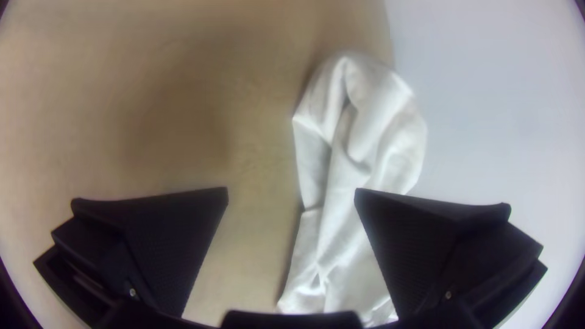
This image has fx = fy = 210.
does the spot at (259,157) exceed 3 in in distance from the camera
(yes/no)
Yes.
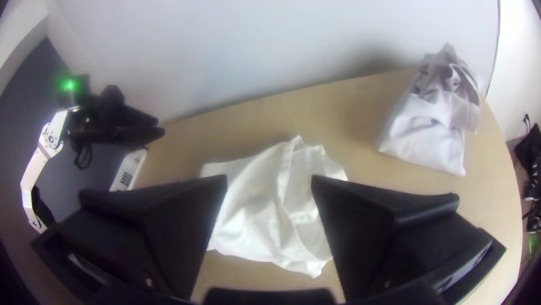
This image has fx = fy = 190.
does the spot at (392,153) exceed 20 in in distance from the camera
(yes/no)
No.
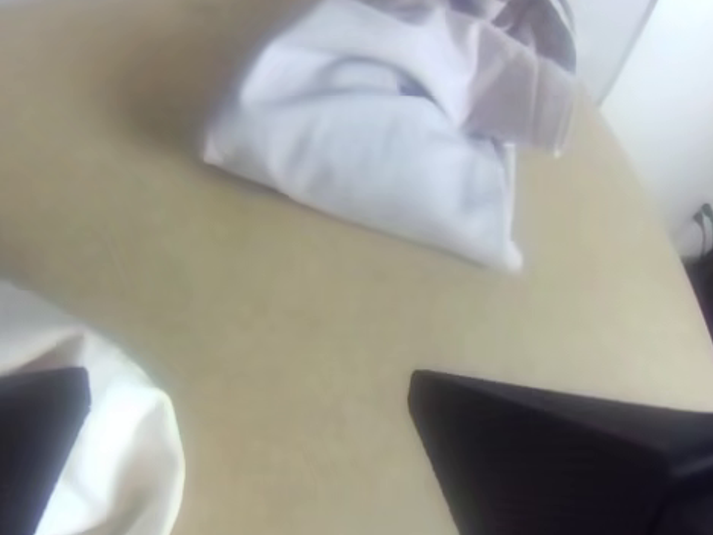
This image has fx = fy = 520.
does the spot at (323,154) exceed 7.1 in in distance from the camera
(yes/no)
Yes.
